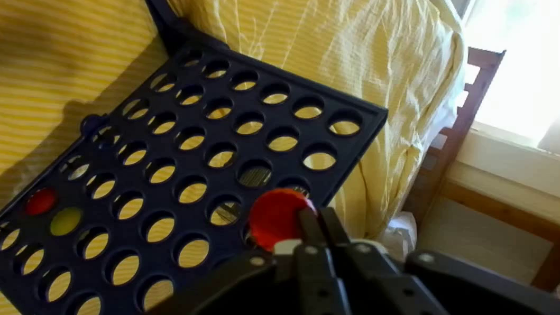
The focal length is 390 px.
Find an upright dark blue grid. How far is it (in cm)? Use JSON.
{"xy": [191, 163], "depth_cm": 28.8}
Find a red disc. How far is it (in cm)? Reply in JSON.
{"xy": [40, 201], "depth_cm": 29.5}
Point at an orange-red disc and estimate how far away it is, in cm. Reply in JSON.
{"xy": [275, 218], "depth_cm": 17.1}
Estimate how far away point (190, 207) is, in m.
0.268
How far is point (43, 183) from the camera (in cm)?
30.4
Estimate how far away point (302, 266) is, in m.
0.116
